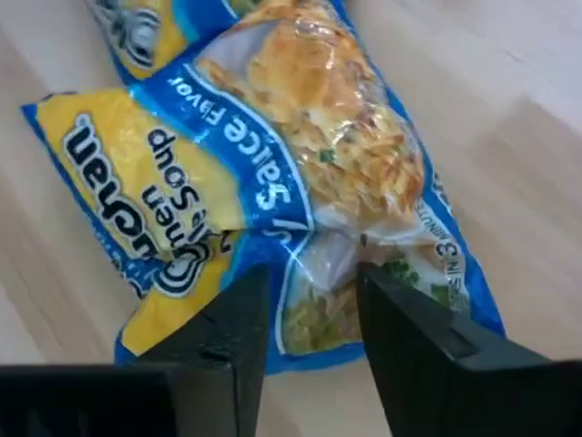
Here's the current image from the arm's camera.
(1) What is the true 3D distance from the spot at (163, 267) to the spot at (370, 123) (cm)?
Solution: ~8 cm
(2) What is the true 3D distance from the spot at (360, 204) to the spot at (131, 100) (cm)?
Solution: ~8 cm
(3) What is the true 3D distance from the spot at (199, 160) to the spot at (422, 208) (cm)?
Solution: ~7 cm
(4) How far off is the spot at (1, 160) from whoever took this picture (cm)?
Solution: ~19 cm
